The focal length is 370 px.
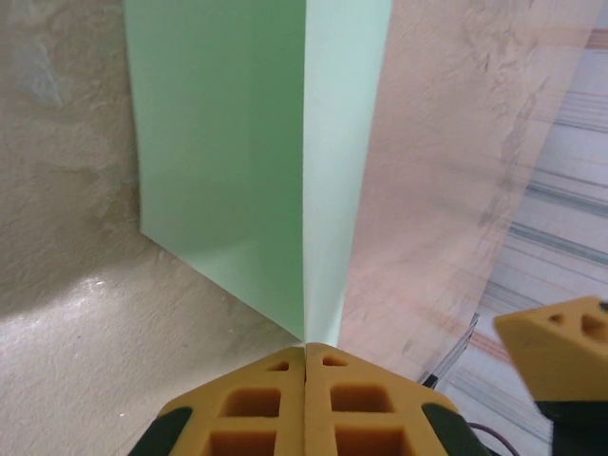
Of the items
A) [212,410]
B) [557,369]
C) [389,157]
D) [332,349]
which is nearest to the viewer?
[212,410]

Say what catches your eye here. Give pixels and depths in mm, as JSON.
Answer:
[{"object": "paper", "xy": [228, 142], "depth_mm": 76}]

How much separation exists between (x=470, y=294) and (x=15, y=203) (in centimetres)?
56.0

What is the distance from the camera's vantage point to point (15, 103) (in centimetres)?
6.7

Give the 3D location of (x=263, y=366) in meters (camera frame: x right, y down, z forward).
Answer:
(-0.008, 0.030, 0.079)

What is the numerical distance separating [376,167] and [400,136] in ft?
0.075

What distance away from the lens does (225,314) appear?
0.135 m

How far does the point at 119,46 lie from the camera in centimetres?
7.6

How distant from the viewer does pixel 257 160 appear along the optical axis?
7.6 cm

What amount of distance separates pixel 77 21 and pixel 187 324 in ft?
0.291

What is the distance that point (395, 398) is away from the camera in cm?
6.5

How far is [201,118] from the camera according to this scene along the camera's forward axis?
3.00 inches

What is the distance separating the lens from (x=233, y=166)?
0.256 ft

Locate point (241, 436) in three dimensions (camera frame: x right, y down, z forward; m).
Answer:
(-0.009, 0.034, 0.059)

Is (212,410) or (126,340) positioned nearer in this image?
(212,410)

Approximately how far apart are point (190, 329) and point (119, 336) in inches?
1.00

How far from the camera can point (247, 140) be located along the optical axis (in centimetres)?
7.5

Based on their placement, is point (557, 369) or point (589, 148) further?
point (589, 148)
